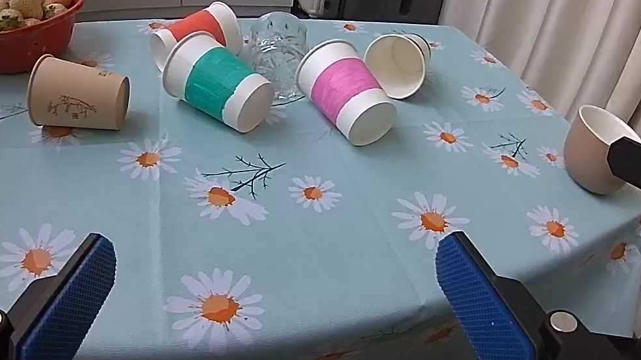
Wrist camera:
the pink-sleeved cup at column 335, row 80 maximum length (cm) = 11.0
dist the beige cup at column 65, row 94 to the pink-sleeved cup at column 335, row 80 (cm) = 25.1
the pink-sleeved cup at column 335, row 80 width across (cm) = 6.0
